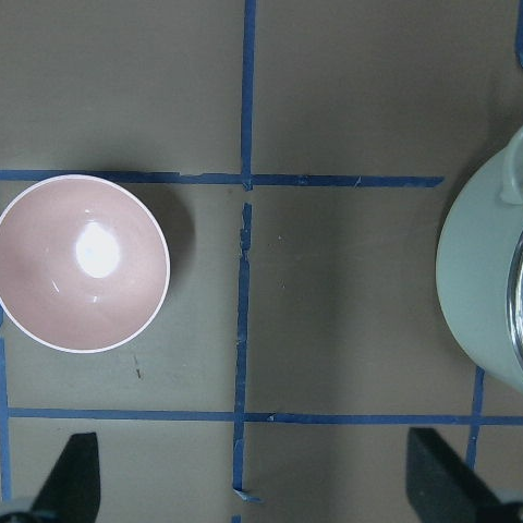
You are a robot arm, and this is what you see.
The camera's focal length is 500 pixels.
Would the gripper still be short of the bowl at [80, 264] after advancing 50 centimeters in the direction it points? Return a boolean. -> false
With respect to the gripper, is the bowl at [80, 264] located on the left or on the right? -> left
